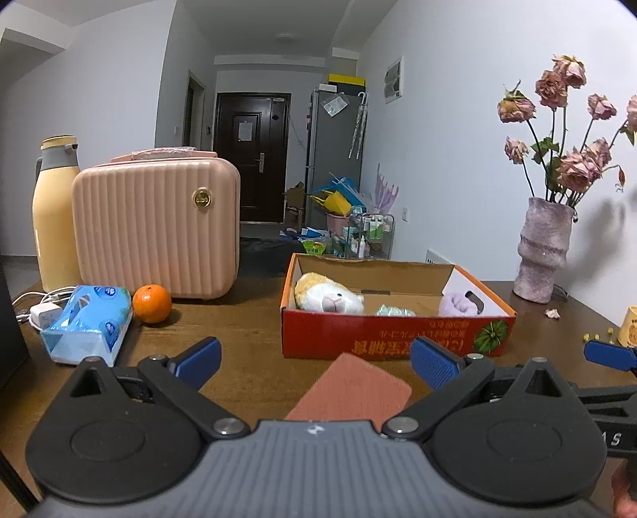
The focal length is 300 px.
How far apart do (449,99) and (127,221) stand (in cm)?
156.4

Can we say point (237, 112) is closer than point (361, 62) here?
No

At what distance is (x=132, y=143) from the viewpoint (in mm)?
2154

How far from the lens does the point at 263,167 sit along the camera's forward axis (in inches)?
179.37

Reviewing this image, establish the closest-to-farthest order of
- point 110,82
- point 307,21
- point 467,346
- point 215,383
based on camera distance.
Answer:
1. point 215,383
2. point 467,346
3. point 110,82
4. point 307,21

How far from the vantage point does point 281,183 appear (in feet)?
15.37

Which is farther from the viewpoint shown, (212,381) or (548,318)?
(548,318)

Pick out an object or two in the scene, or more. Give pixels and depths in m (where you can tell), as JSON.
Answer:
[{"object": "lilac towel", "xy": [458, 305]}, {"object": "plush toy", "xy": [327, 299], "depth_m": 0.363}, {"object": "shiny crumpled bag", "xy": [394, 311], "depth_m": 0.377}, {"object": "table", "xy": [247, 359], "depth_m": 0.355}]

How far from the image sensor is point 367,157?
109.31 inches

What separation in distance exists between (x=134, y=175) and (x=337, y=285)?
35.4 centimetres

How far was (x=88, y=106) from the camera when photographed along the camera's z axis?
6.277 feet

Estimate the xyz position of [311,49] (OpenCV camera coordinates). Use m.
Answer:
(-0.082, -3.076, 3.418)

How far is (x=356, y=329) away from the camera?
0.35 meters

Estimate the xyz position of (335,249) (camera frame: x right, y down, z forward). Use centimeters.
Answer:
(16.8, -15.1, 270.5)

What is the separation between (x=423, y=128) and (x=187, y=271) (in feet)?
5.54

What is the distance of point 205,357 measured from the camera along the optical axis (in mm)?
119

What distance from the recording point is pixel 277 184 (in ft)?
15.36

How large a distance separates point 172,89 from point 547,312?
3.26m
